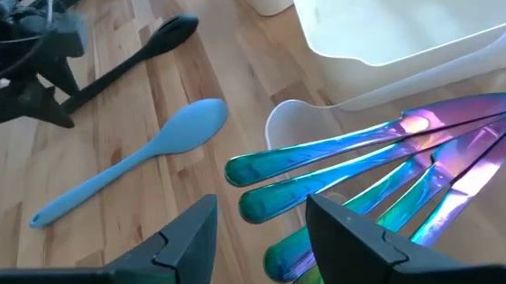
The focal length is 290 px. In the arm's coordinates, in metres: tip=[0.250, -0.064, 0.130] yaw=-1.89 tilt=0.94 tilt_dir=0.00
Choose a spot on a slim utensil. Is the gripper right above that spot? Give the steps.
Slim utensil: at (252, 168)
Where the gripper would land: (295, 233)
Error right in the picture ~ -0.022 m
Error up in the picture ~ 0.040 m
Picture right, in the arm's axes = (cos(yaw), sin(yaw)) = (cos(-1.89), sin(-1.89)) = (-0.314, -0.949)
Picture up, in the arm's axes = (-sin(yaw), cos(yaw)) = (0.949, -0.314)
Move = error right * picture right + error up * picture up = -0.022 * (-0.314, -0.949) + 0.040 * (0.949, -0.314) = (0.045, 0.008) m
New position = tip + move = (0.250, -0.064) + (0.045, 0.008) = (0.295, -0.056) m
Distance to move = sqrt(0.045**2 + 0.008**2) = 0.046 m
Lined up (within 0.02 m)? 0.046 >= 0.02, so no
